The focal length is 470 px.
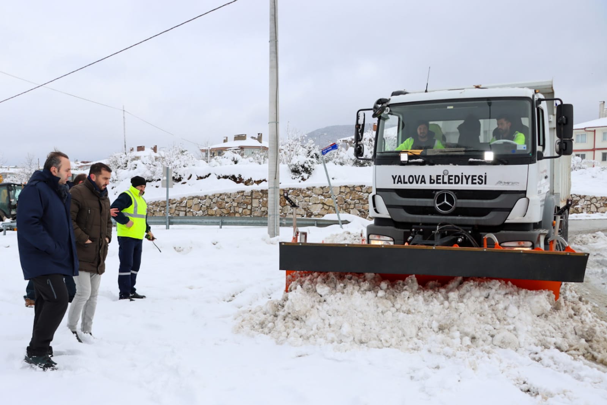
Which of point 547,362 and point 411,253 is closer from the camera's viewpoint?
point 547,362

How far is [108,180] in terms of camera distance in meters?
4.82

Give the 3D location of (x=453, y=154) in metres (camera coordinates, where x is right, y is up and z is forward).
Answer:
(1.70, 0.54, 5.28)

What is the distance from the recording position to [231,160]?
103 ft

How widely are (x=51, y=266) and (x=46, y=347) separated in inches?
24.8

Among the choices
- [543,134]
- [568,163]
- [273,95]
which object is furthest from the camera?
[273,95]

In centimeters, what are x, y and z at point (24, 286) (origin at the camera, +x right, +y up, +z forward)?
(-420, -125, 702)

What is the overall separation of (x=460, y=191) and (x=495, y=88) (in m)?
1.72

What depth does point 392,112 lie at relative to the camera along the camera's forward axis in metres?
5.92

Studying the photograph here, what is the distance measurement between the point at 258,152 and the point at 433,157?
45585mm

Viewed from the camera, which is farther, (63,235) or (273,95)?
(273,95)

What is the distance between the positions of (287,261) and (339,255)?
22.3 inches

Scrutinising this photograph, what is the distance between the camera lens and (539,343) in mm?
4160

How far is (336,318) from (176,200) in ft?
65.8

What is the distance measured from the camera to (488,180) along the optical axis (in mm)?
5066

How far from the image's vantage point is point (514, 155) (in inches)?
200

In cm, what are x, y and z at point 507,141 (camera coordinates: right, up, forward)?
(226, 68, 518)

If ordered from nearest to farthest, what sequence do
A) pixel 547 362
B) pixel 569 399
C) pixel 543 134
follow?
pixel 569 399 → pixel 547 362 → pixel 543 134

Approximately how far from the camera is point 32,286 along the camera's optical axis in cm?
557

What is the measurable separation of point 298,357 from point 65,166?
2.52 m

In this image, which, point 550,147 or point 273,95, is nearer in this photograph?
point 550,147

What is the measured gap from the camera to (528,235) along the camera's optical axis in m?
4.90

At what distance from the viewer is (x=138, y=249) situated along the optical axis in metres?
6.42
